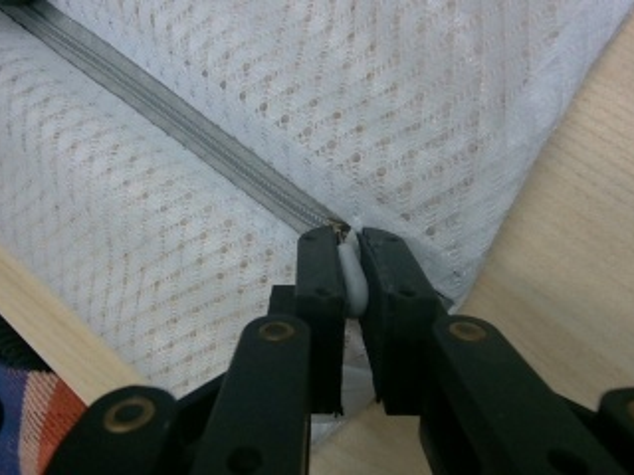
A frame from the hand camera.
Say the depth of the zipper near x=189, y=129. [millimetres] 121 mm.
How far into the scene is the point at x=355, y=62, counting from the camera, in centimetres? 10.6 cm.
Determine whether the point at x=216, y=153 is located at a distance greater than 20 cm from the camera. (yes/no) No.
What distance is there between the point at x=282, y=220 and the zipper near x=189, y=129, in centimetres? 4.0 cm.
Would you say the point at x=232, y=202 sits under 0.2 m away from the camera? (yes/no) Yes.
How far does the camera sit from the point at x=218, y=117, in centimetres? 11.4 cm.
